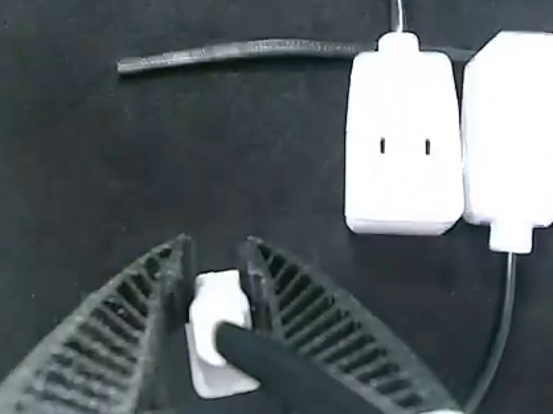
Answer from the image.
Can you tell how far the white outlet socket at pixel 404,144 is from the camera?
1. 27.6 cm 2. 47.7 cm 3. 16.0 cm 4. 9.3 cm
3. 16.0 cm
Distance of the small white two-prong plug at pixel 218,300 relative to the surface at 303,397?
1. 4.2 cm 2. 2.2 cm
1. 4.2 cm
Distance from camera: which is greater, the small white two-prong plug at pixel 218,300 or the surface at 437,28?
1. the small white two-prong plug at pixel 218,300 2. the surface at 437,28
2. the surface at 437,28
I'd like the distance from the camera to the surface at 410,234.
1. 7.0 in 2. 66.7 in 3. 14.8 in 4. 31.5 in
1. 7.0 in
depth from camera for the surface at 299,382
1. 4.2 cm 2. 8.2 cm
2. 8.2 cm
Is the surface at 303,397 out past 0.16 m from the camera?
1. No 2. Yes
1. No
